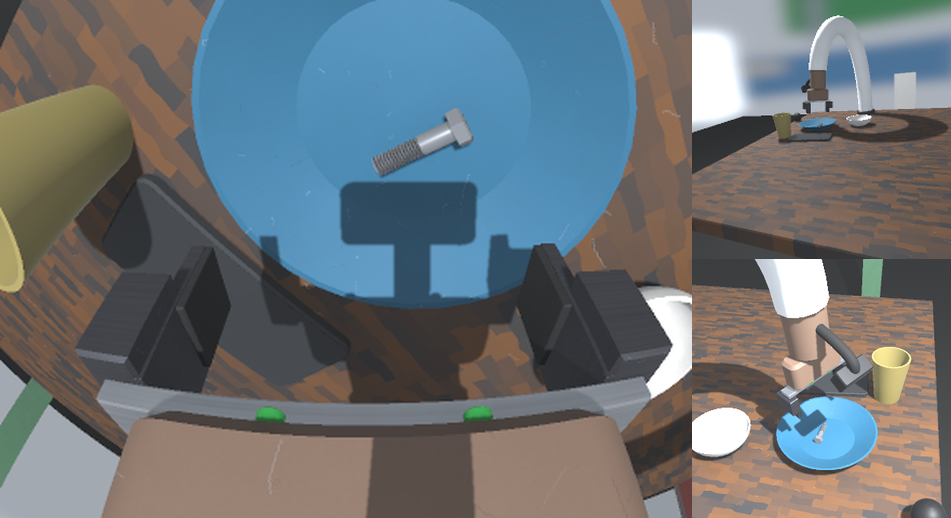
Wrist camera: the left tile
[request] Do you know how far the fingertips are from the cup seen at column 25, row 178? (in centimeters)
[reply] 12.0 centimeters
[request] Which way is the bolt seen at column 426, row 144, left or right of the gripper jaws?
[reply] right
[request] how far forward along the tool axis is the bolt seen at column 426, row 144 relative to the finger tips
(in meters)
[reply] 0.052 meters
